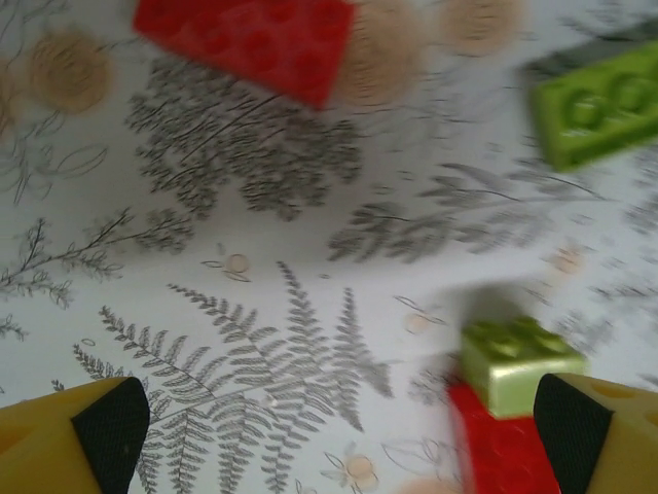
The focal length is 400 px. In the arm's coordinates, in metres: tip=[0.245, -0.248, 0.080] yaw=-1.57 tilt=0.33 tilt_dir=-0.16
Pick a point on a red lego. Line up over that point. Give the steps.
Red lego: pixel (284, 45)
Spot straight below the gripper: (329, 314)
Error right in the picture ≈ -0.014 m
Error up in the picture ≈ 0.094 m
Picture right, in the arm's axes = (cos(yaw), sin(yaw)) = (cos(-1.57), sin(-1.57)) = (0.001, -1.000)
Picture up, in the arm's axes = (-sin(yaw), cos(yaw)) = (1.000, 0.001)
Move = error right * picture right + error up * picture up = -0.014 * (0.001, -1.000) + 0.094 * (1.000, 0.001) = (0.094, 0.014) m
New position = tip + move = (0.245, -0.248) + (0.094, 0.014) = (0.339, -0.234) m
Distance to move = sqrt(0.094^2 + 0.014^2) = 0.095 m
Already lined up (within 0.02 m)? 0.095 >= 0.02, so no
